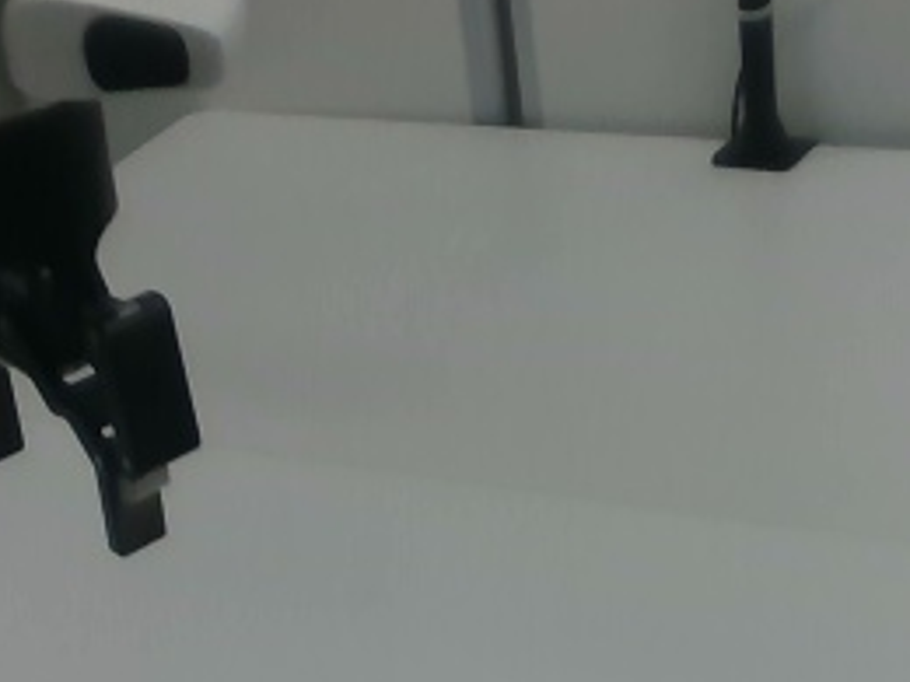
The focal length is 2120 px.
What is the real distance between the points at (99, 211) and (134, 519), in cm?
10.9
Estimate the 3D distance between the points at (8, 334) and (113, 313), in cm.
5.0
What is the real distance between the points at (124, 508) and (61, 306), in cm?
7.9
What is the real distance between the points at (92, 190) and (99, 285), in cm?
3.2
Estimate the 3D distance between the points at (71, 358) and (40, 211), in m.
0.058
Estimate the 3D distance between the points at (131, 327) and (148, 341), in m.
0.009
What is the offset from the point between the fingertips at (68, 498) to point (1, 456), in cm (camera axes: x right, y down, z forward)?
-3.1, -1.7, 2.6
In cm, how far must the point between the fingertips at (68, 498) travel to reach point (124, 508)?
5.4
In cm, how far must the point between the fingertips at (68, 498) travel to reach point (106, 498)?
5.4
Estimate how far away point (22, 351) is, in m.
0.733
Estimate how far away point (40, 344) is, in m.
0.731
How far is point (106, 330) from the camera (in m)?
0.697
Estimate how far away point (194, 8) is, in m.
0.664
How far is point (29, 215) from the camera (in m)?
0.696
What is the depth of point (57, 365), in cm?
73.8
